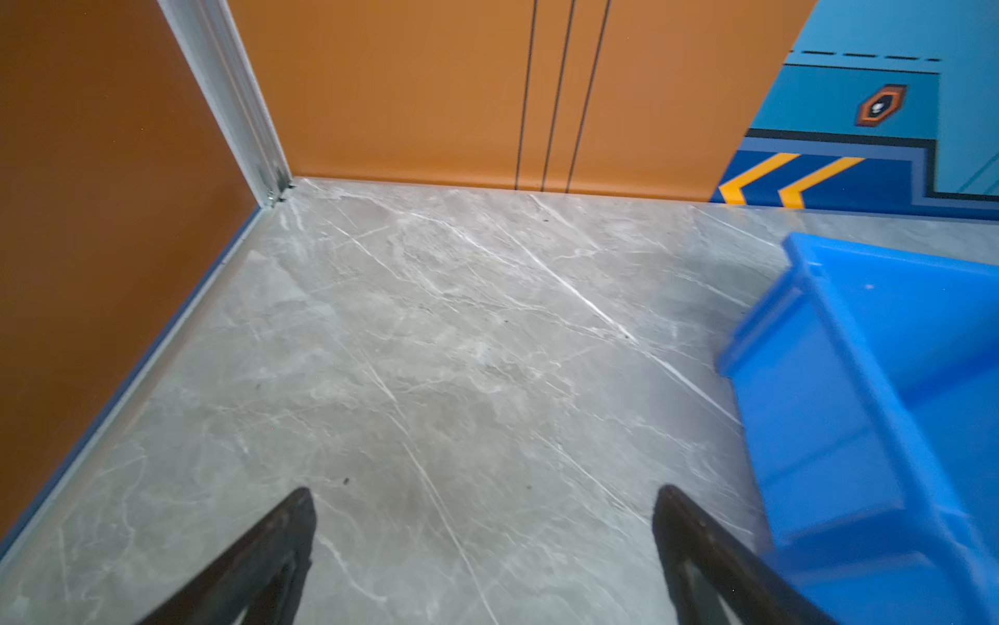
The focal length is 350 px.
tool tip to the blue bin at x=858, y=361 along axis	85 mm
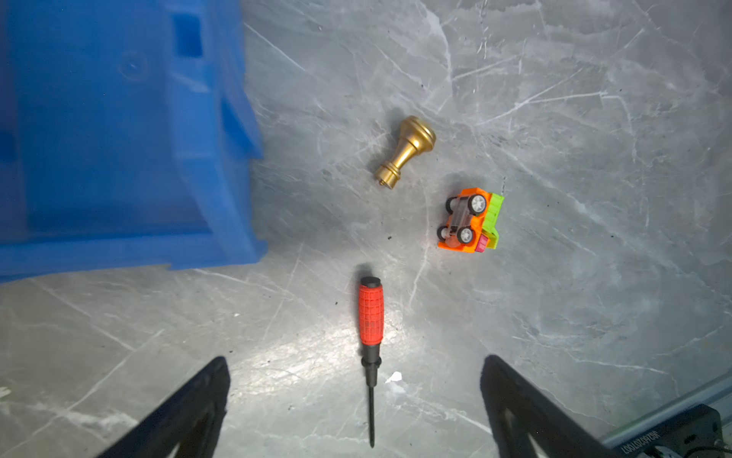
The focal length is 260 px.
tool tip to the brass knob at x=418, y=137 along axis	126 mm
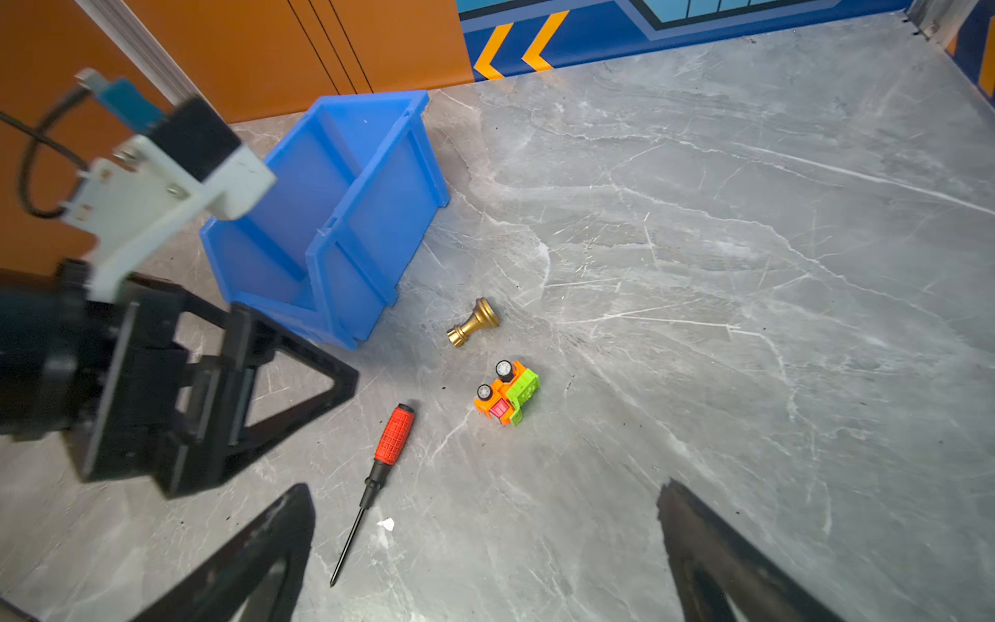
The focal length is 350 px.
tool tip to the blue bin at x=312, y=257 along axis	200 mm
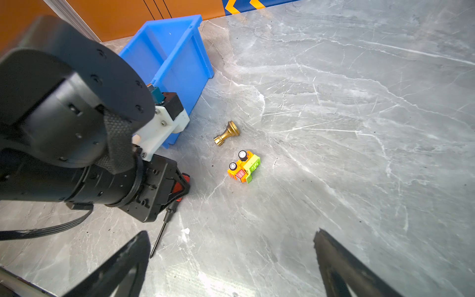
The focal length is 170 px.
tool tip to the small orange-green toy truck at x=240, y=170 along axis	146 mm
